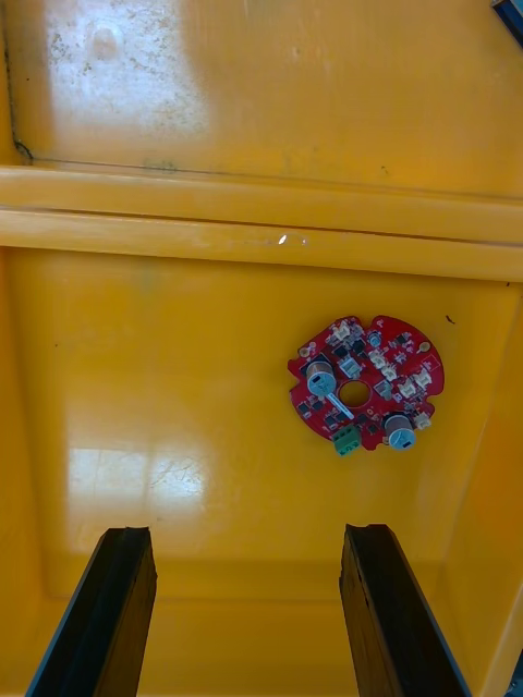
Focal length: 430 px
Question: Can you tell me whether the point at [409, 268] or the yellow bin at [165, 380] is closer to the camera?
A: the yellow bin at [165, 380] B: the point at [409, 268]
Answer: B: the point at [409, 268]

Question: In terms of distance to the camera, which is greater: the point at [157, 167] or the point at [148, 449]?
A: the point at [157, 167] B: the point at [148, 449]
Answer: B: the point at [148, 449]

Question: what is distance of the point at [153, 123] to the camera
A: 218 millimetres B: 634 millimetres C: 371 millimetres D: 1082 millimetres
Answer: A: 218 millimetres

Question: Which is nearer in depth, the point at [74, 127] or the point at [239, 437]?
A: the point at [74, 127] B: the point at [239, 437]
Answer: A: the point at [74, 127]

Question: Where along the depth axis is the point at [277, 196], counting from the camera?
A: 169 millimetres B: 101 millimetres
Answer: A: 169 millimetres

